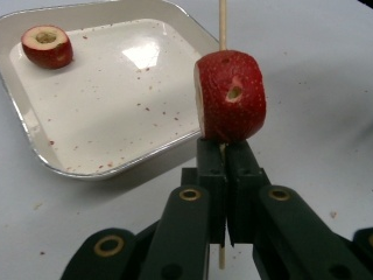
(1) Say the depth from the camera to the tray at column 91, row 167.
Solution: ~14 cm.
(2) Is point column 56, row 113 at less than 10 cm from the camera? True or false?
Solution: False.
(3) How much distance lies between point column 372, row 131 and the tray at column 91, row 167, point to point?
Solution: ~22 cm.
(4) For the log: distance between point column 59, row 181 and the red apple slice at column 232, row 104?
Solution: ~11 cm.
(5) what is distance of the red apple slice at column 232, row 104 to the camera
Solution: ~7 cm.
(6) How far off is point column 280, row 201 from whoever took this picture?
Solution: ~6 cm.
